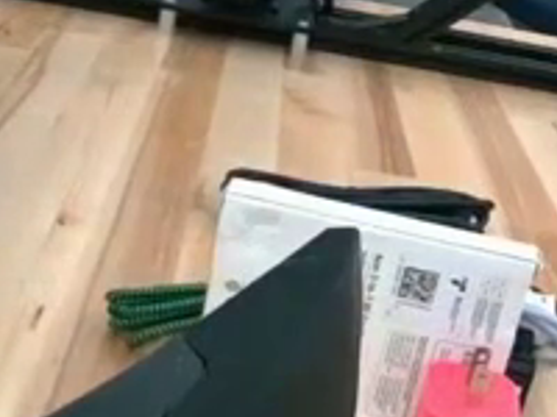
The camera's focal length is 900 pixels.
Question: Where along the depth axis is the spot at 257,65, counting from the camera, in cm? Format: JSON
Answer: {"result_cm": 70.3}

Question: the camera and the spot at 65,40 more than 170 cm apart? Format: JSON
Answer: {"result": false}

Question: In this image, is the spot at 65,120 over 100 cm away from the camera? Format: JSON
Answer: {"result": false}

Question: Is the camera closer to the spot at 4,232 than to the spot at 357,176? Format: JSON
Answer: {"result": true}

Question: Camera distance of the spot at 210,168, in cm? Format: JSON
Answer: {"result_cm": 53.8}

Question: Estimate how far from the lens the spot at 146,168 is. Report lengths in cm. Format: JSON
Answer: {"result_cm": 52.5}

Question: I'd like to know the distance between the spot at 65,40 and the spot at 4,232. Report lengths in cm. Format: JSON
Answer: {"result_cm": 27.4}

